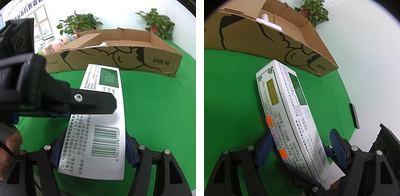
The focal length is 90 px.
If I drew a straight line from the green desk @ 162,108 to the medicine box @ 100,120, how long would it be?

12.9 centimeters

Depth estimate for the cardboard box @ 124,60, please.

20.0 centimeters

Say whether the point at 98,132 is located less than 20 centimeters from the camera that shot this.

Yes

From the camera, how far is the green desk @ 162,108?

14.4 centimeters

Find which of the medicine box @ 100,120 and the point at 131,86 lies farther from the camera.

The point at 131,86

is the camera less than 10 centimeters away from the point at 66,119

No

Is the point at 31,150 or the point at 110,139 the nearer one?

The point at 110,139

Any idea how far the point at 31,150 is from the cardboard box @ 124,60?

27.5 centimeters

